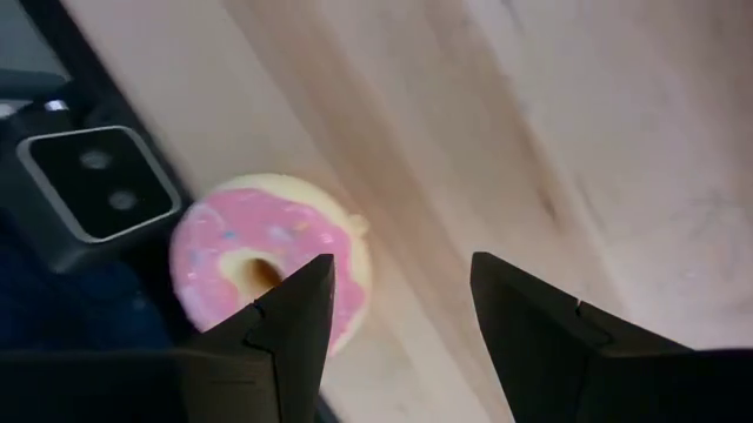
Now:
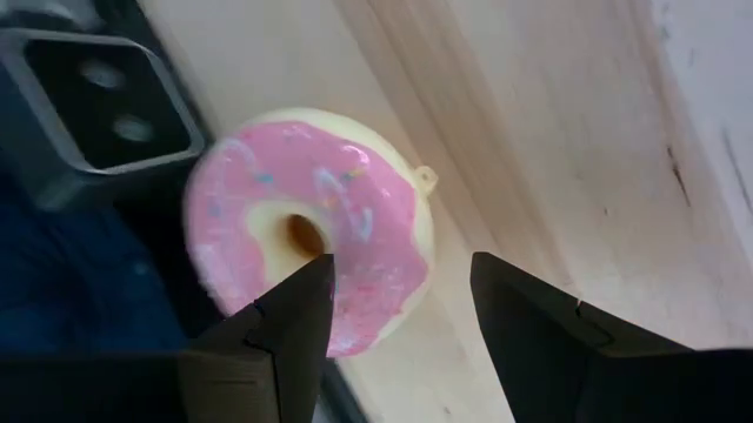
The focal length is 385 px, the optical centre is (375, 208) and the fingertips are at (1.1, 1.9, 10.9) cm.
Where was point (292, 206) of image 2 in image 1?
[254, 252]
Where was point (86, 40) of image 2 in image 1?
[80, 132]
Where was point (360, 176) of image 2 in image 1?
[305, 228]
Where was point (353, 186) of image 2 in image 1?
[300, 236]
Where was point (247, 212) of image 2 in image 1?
[219, 259]
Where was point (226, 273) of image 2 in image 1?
[207, 307]
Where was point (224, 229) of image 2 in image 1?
[202, 274]
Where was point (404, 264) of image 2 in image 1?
[345, 295]
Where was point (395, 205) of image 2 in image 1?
[335, 248]
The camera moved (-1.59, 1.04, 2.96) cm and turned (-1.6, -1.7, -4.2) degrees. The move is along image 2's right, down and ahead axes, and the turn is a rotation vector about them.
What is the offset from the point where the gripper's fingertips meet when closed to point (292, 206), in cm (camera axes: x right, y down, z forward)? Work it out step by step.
Same point in image 1: (254, 252)
Lens distortion: small
Without the rotation = (254, 252) rotated by (1.6, 1.7, 4.2) degrees = (264, 232)
Parallax in x = 264 − 292 = -28 px
Pixels from centre = 264 − 375 = -111 px
Depth = (focal length × move right − pixels from centre × move ahead) / parallax = (385 × (-1.59) − (-111) × 2.96) / (-28) = (-612.15 − (-328.56)) / (-28) = -283.59 / (-28) = 10.1 cm
Right of the camera = (x − centre x) × depth / focal length = (292 − 375) × 10.1 / 385 = -2.2 cm
Down from the camera = (y − centre y) × depth / focal length = (206 − 208) × 10.1 / 385 = -0.1 cm
From the fingertips = (right, down, depth) − fingertips = (-2.2, -0.1, 10.1) − (1.1, 1.9, 10.9) = (-3.3, -2.0, -0.8) cm
Would closing now pinch that exact spot? no
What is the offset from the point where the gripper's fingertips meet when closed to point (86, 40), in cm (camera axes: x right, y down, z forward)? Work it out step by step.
Same point in image 1: (80, 132)
Lens distortion: small
Without the rotation = (80, 132) rotated by (1.6, 1.7, 4.2) degrees = (102, 102)
Parallax in y = 102 − 40 = 62 px
Pixels from centre = 102 − 208 = -106 px
Depth = (focal length × move down − pixels from centre × move ahead) / parallax = (385 × 1.04 − (-106) × 2.96) / 62 = (400.4 − (-313.76)) / 62 = 714.16 / 62 = 11.5 cm
Right of the camera ≈ -8.8 cm
Down from the camera ≈ -5.1 cm
From the fingertips = (right, down, depth) − fingertips = (-8.8, -5.1, 11.5) − (1.1, 1.9, 10.9) = (-9.9, -7.0, 0.6) cm
Would closing now pinch that exact spot? no
